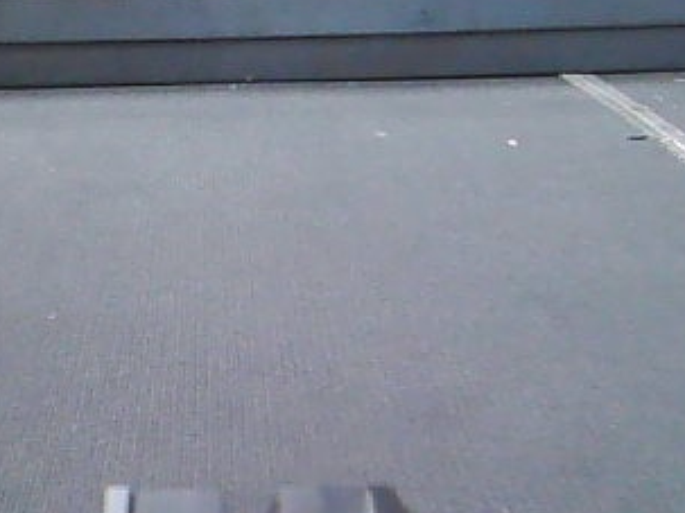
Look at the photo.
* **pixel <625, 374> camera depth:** 0.48 meters
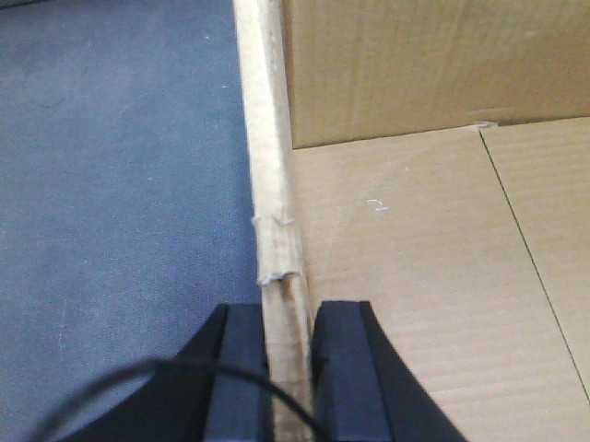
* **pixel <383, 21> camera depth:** 0.24 meters
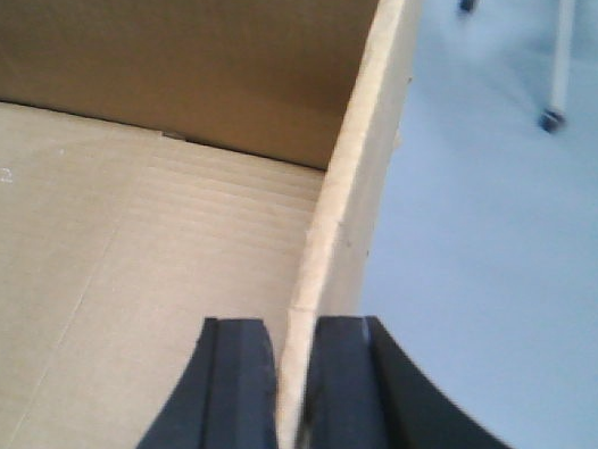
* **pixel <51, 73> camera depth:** 0.35 meters
